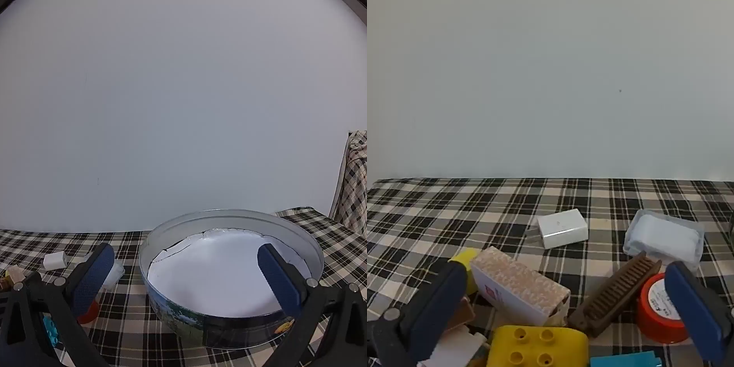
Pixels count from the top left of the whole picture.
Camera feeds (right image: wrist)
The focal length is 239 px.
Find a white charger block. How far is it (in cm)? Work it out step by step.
Location: (563, 228)
Opposite edges: (539, 234), (587, 223)
Size in the image = √((587 - 539)² + (234 - 223)²) = 49 px
Actual size ≈ 5.0 cm
Distance from the camera = focal length × actual size / size in the image = 239 × 5.0 / 49 = 24.4 cm
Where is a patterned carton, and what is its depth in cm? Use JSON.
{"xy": [519, 289], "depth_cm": 14.7}
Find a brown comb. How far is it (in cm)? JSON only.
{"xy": [617, 293], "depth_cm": 17.3}
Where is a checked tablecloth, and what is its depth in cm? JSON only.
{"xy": [390, 225], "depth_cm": 28.1}
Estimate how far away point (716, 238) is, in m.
0.236
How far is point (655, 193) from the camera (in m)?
0.330
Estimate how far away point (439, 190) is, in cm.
36.9
